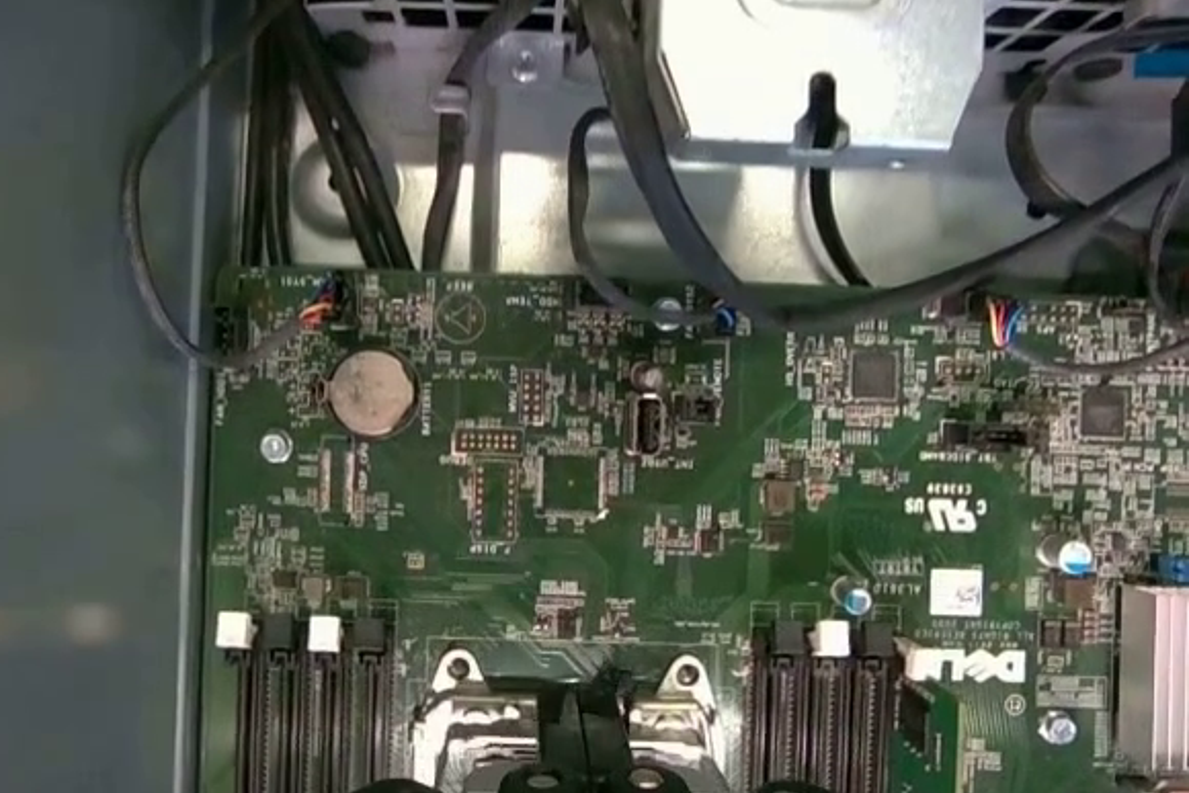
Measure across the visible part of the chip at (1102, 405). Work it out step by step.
Real size ~ 1.3 cm
Edges: (1102, 386), (1102, 437)
Size in pixels = 437 - 386 = 51 px
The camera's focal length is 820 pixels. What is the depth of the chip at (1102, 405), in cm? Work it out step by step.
Distance = focal length * real size / size in pixels = 820 * 1.3 / 51 = 20.9 cm
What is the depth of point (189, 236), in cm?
18.8
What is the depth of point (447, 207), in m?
0.212
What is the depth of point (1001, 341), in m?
0.183
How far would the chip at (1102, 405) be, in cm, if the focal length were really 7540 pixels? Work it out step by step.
Distance = focal length * real size / size in pixels = 7540 * 1.3 / 51 = 192.2 cm
